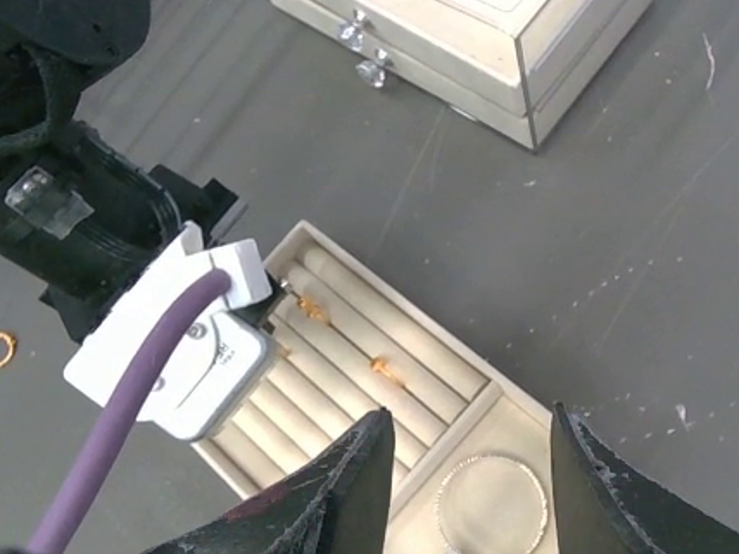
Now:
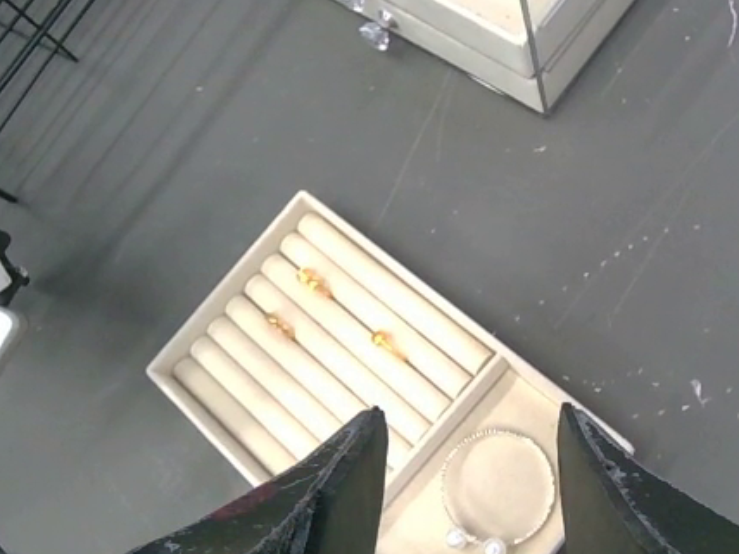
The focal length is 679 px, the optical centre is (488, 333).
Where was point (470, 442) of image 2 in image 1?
[465, 466]
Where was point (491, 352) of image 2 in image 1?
[485, 379]
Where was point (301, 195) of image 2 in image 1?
[302, 225]
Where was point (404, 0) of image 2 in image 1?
[401, 41]
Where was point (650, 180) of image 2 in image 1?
[635, 214]
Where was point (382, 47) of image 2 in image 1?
[378, 84]
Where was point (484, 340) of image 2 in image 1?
[478, 367]
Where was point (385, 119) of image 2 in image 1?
[381, 153]
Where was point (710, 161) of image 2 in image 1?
[691, 197]
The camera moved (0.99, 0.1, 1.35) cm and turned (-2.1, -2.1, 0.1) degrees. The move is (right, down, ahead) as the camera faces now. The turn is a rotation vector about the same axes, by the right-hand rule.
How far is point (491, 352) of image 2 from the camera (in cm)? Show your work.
Same point in image 1: (485, 379)
Lens distortion: small
Corrected for the turn = (485, 379) rotated by (2.1, 2.1, -0.1) degrees = (510, 354)
Disparity in x = 510 - 491 = 19 px
Pixels from centre = 510 - 488 = 22 px
Depth = (focal length * move right - pixels from centre * move ahead) / disparity = (679 * 0.99 - 22 * 1.35) / 19 = (672.21 - 29.7) / 19 = 642.51 / 19 = 33.8 cm
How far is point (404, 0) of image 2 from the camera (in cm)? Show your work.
Same point in image 1: (401, 41)
Lens distortion: small
Corrected for the turn = (401, 41) rotated by (2.1, 2.1, -0.1) degrees = (424, 12)
Disparity in x = 424 - 404 = 20 px
Pixels from centre = 424 - 488 = -64 px
Depth = (focal length * move right - pixels from centre * move ahead) / disparity = (679 * 0.99 - (-64) * 1.35) / 20 = (672.21 - (-86.4)) / 20 = 758.61 / 20 = 37.9 cm
